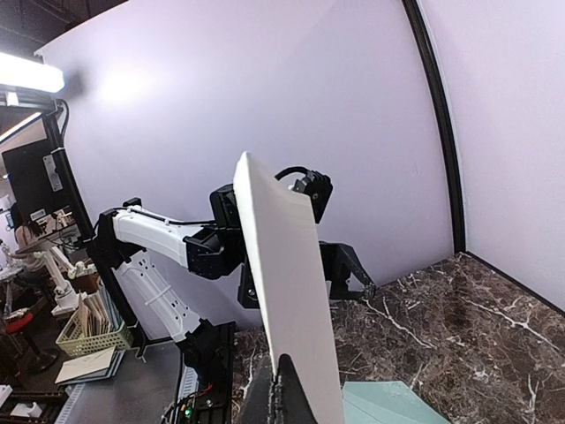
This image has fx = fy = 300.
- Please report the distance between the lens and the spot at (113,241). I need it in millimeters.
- about 508 millimeters
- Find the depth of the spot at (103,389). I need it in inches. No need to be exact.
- about 25 inches
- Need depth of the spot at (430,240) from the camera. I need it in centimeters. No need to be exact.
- about 82 centimeters
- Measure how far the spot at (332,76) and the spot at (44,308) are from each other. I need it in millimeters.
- about 3782 millimeters
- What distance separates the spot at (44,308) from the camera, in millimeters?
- about 2720 millimeters
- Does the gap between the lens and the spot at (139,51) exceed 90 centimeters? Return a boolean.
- false
